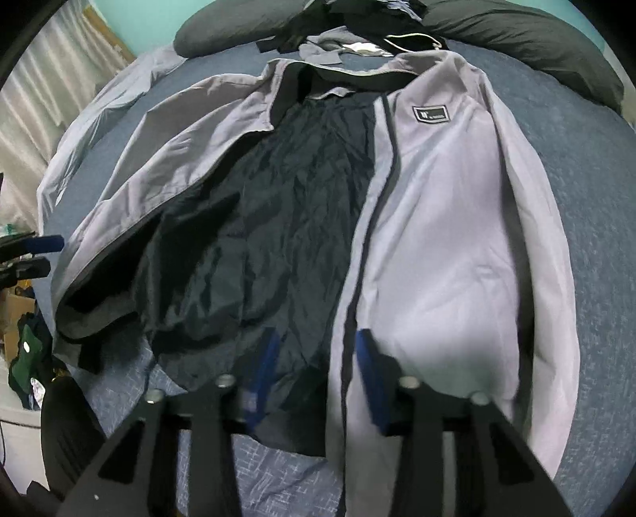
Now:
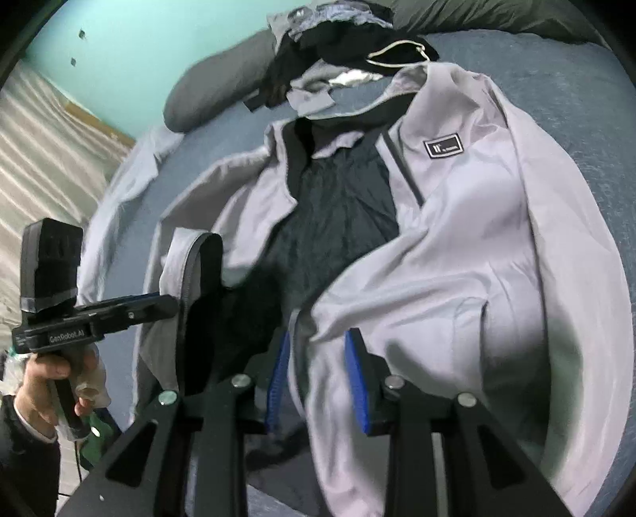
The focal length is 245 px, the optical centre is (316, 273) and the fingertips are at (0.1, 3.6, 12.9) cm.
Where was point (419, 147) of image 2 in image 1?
[409, 111]
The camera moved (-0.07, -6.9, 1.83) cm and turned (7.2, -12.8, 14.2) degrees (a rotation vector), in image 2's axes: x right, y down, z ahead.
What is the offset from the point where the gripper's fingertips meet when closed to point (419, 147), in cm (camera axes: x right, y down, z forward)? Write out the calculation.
Same point in image 1: (409, 111)
Lens distortion: too large to triangulate
Depth ~ 23.9 cm
Right of the camera ~ 12.1 cm
Down from the camera ~ -14.7 cm
From the fingertips = (right, down, depth) - fingertips = (12.1, -14.7, 23.9) - (0.1, 3.6, 12.9) = (12.0, -18.3, 11.0) cm
Is that point where the fingertips would close? no
